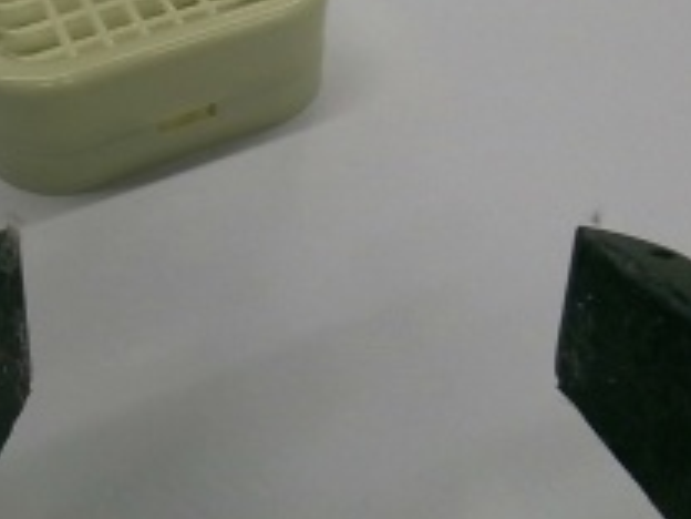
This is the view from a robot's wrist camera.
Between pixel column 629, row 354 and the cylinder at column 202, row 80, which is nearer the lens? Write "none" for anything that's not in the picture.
none
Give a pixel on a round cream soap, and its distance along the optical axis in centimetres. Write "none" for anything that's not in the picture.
none
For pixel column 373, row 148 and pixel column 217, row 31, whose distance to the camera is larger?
Pixel column 373, row 148
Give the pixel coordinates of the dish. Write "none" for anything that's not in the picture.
column 181, row 94
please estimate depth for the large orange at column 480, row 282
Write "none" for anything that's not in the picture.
none
